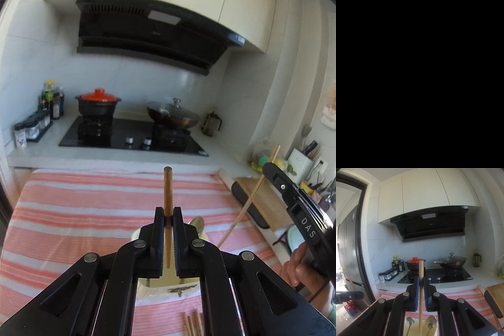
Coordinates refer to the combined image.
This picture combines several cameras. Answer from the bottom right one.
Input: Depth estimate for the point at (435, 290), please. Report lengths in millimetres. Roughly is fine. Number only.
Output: 94
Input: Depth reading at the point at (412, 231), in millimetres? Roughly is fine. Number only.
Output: 1023
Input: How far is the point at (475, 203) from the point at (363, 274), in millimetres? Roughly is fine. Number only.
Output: 1436
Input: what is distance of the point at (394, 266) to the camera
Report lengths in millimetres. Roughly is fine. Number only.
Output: 1100
